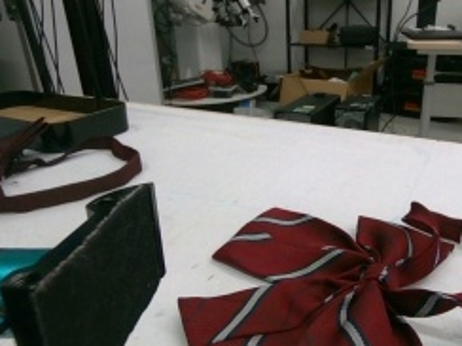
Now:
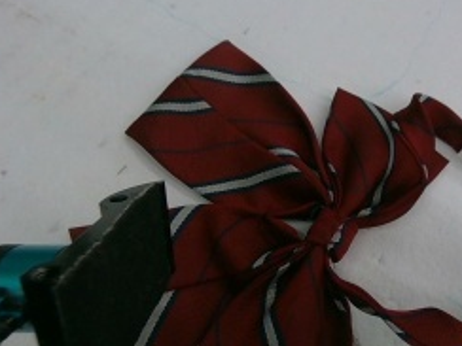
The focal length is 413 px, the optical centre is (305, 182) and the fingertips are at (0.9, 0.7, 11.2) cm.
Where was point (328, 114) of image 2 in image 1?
[356, 228]
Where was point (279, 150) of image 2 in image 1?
[327, 246]
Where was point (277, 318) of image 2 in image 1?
[356, 322]
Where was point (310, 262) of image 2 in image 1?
[370, 288]
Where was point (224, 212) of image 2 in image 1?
[294, 284]
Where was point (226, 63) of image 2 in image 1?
[278, 215]
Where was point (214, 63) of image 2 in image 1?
[270, 215]
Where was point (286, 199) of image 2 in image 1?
[340, 271]
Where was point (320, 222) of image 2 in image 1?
[370, 269]
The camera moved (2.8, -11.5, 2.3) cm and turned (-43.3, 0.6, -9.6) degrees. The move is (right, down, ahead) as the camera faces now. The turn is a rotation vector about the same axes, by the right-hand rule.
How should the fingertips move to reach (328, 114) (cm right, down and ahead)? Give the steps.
Match in image 1: (356, 228)
Lens distortion: small
Corrected for the turn = (356, 228) rotated by (43.3, -0.6, 9.6) degrees = (384, -115)
Disparity in y = -115 − 114 = -229 px
Pixels from centre = -115 − 182 = -297 px
Depth = (focal length × move down − pixels from centre × move ahead) / disparity = (413 × (-11.5) − (-297) × 2.3) / (-229) = (-4749.5 − (-683.1)) / (-229) = -4066.4 / (-229) = 17.8 cm
Right of the camera = (x − centre x) × depth / focal length = (328 − 305) × 17.8 / 413 = 1.0 cm
Down from the camera = (y − centre y) × depth / focal length = (114 − 182) × 17.8 / 413 = -2.9 cm
Offset = (right, down, depth) − fingertips = (1.0, -2.9, 17.8) − (0.9, 0.7, 11.2) = (0.1, -3.6, 6.6) cm
Would the fingertips close on that exact spot? no
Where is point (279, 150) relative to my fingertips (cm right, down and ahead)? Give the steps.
Match in image 1: (327, 246)
Lens distortion: small
Corrected for the turn = (327, 246) rotated by (43.3, -0.6, 9.6) degrees = (344, -96)
Disparity in y = -96 − 150 = -246 px
Pixels from centre = -96 − 182 = -278 px
Depth = (focal length × move down − pixels from centre × move ahead) / disparity = (413 × (-11.5) − (-278) × 2.3) / (-246) = (-4749.5 − (-639.4)) / (-246) = -4110.1 / (-246) = 16.7 cm
Right of the camera = (x − centre x) × depth / focal length = (279 − 305) × 16.7 / 413 = -1.1 cm
Down from the camera = (y − centre y) × depth / focal length = (150 − 182) × 16.7 / 413 = -1.3 cm
Offset = (right, down, depth) − fingertips = (-1.1, -1.3, 16.7) − (0.9, 0.7, 11.2) = (-2.0, -2.0, 5.5) cm
Would the fingertips close on that exact spot? no
